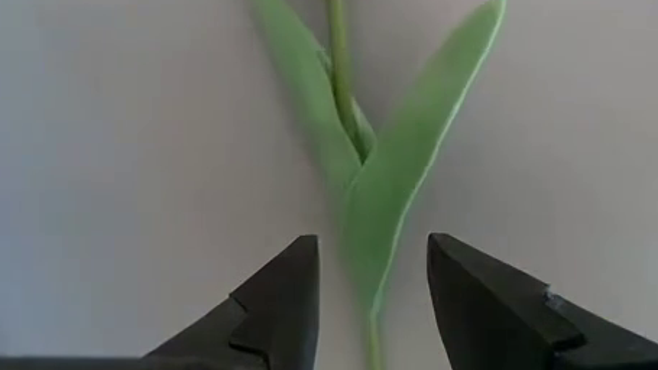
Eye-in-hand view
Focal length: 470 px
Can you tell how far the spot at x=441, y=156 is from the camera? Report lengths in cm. That's 13.9 centimetres.
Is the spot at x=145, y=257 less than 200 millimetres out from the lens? Yep.
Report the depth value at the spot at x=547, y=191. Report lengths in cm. It's about 14.4 centimetres away.
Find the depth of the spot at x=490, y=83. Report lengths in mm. Roughly 132 millimetres.
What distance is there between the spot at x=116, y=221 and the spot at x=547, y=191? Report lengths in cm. ~13.2 centimetres
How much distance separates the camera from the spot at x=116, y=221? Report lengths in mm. It's about 143 millimetres away.
